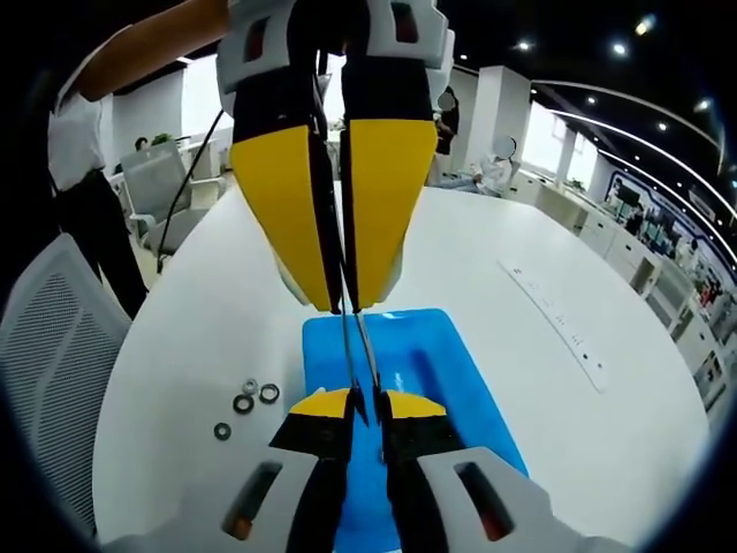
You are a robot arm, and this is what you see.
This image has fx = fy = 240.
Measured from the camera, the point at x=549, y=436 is 15.1 cm away.
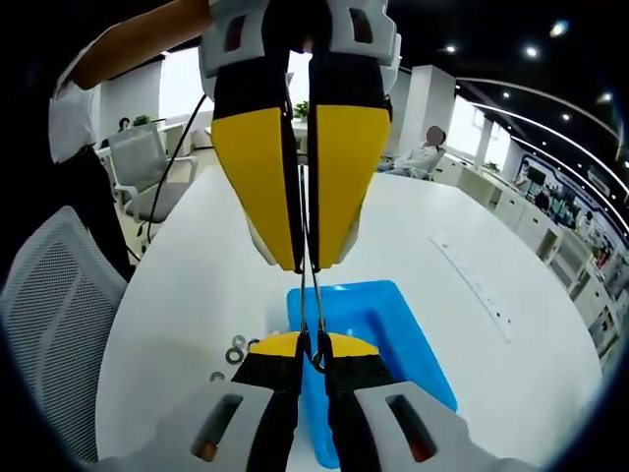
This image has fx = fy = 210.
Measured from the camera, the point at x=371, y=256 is 34.3 cm away.
